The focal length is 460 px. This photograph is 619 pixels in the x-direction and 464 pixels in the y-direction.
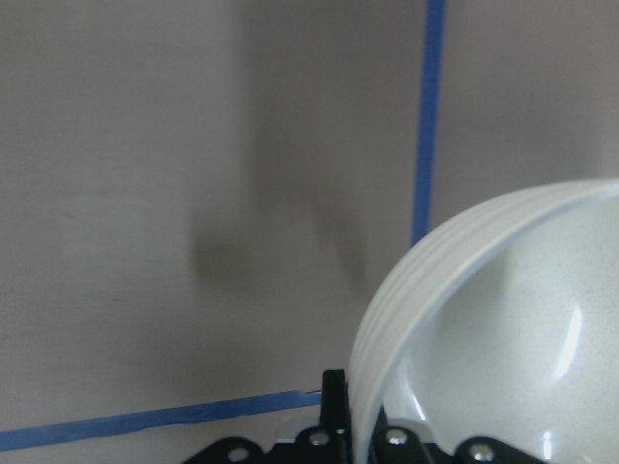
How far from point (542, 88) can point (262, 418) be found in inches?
8.94

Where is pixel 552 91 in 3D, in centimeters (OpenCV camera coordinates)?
(12.9, -7.5, 24.2)

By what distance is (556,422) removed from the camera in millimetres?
196

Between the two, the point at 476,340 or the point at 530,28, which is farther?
the point at 530,28

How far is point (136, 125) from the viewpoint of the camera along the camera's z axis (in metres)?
0.200

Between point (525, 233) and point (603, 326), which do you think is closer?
point (525, 233)

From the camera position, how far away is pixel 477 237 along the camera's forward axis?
0.127m

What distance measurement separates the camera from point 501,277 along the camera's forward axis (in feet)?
0.648

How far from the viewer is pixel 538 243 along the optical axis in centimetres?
18.9

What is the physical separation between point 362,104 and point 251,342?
0.129 m

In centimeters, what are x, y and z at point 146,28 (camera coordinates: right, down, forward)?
(-6.9, -8.6, 19.5)

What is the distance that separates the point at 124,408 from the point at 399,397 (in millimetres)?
131

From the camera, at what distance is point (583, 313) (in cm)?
19.5

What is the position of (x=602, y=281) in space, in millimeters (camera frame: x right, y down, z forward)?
(120, 20, 186)

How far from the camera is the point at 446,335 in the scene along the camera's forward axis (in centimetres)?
20.3

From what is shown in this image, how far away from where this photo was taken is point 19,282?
0.201 metres

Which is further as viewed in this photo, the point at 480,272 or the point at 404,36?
the point at 404,36

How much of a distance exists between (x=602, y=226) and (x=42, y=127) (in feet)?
0.747

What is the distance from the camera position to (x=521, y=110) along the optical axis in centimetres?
24.1

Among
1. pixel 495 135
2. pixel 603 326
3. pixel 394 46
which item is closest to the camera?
pixel 603 326

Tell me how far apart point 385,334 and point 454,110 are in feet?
0.482

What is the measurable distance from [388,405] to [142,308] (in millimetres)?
120

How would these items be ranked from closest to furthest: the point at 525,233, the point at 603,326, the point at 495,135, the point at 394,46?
the point at 525,233, the point at 603,326, the point at 394,46, the point at 495,135
